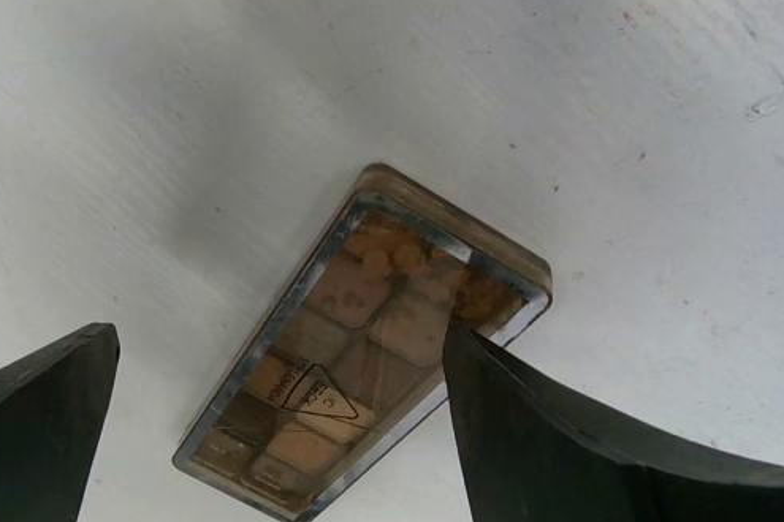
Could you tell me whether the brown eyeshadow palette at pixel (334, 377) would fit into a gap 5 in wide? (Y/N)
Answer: Y
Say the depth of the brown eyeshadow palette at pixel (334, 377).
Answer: Its depth is about 0.176 m.
